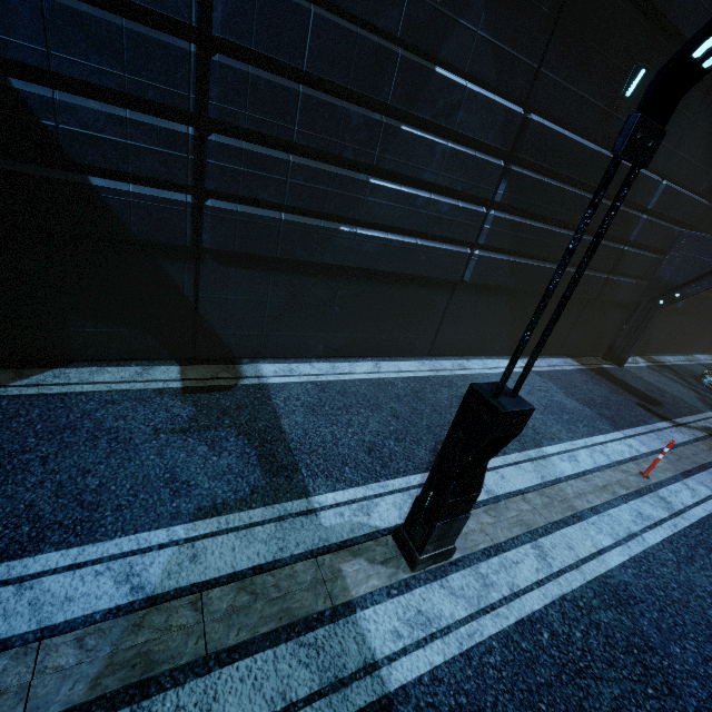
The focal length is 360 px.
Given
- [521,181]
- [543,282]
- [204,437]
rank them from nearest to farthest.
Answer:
1. [204,437]
2. [521,181]
3. [543,282]

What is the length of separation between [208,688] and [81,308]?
5.60 meters

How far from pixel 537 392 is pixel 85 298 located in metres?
10.4

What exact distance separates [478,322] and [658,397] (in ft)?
23.0

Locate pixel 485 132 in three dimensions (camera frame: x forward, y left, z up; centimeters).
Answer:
(703, -256, 440)

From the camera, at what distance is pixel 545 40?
680 centimetres

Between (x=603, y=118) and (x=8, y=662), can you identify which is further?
(x=603, y=118)

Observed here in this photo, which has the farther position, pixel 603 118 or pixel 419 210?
pixel 603 118

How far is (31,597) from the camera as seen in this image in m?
3.26

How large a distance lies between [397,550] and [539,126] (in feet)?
28.0

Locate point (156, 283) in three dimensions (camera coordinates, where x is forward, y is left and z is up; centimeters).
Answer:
(611, 343, 125)

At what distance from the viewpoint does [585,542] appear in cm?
546

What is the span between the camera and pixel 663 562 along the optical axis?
5492mm

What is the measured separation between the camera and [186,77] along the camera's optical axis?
478cm

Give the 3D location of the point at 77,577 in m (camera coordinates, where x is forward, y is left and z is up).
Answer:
(3.48, 2.72, -2.17)

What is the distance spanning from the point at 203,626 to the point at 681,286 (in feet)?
51.7

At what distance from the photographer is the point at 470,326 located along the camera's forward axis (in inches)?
398

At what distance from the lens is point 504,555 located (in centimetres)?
493

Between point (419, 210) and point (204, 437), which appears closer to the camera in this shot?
point (204, 437)

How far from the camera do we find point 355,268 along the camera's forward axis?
741 centimetres

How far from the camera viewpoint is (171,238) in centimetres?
568

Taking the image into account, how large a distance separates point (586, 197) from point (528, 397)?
5344 millimetres

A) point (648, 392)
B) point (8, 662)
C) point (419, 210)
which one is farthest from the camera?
point (648, 392)
